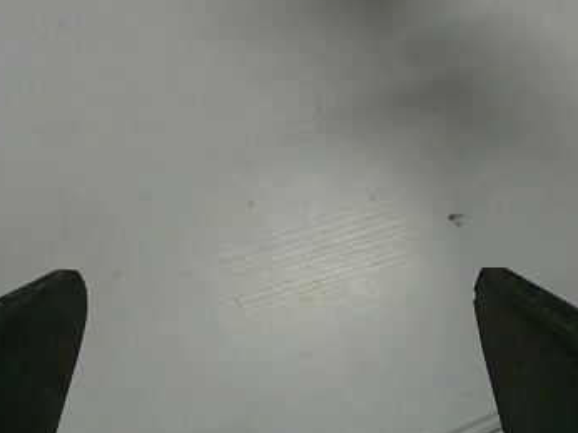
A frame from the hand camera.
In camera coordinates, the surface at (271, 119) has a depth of 15.7 in.
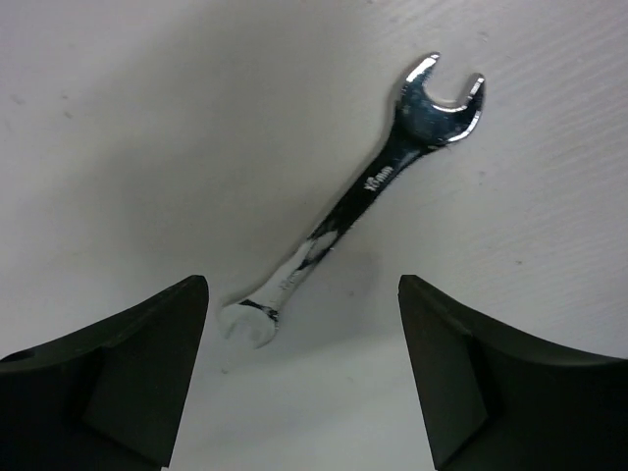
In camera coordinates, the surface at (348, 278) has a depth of 7.0 in.
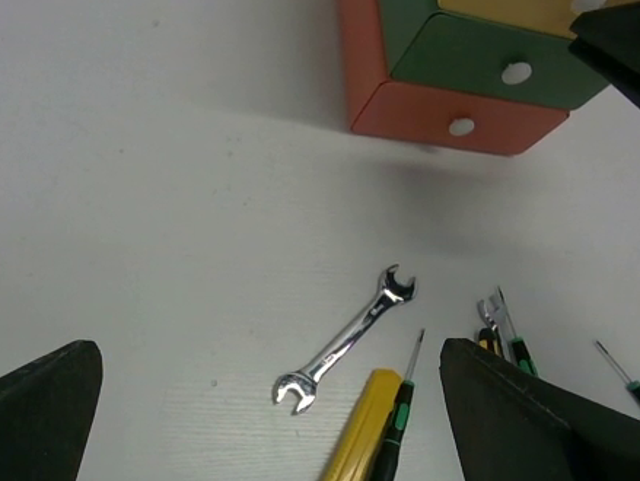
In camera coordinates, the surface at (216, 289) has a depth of 16.0 in.
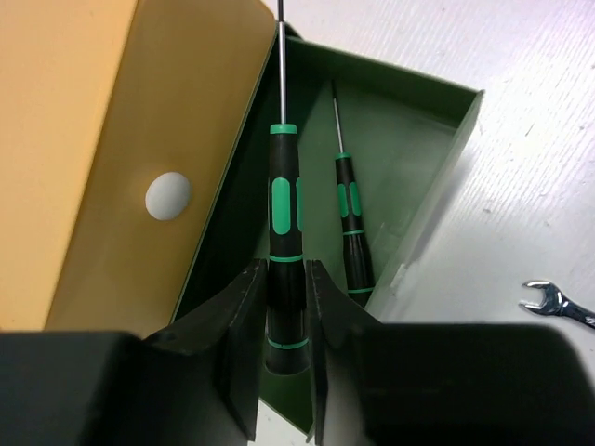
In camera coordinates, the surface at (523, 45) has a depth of 9.8 in.
